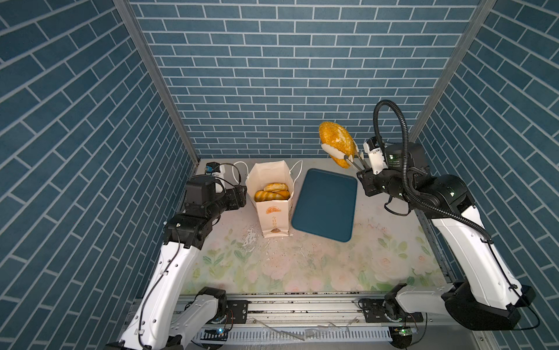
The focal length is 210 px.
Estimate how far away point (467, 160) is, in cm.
80.0
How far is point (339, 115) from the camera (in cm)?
106.3
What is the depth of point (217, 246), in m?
0.916
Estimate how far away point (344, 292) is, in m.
0.818
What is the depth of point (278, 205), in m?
0.765
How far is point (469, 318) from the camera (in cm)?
41.9
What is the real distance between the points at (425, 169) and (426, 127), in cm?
78.4
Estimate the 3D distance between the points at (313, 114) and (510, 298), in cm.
90.4
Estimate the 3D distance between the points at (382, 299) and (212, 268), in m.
0.655
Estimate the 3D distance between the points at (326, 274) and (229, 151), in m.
0.842
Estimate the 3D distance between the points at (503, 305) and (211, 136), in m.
1.217
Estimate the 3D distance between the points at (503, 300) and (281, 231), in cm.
67.4
